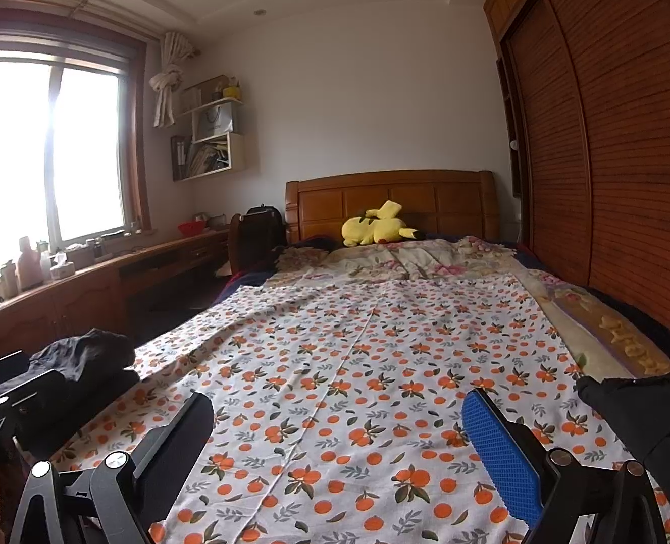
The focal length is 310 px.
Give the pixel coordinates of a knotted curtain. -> (167, 89)
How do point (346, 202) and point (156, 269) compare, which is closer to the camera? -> Point (156, 269).
